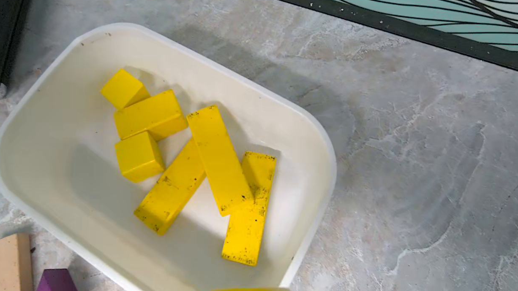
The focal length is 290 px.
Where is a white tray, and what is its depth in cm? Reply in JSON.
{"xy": [56, 172], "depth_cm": 26.4}
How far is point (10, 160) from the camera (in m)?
0.222
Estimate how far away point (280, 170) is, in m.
0.268
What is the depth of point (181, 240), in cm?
25.3
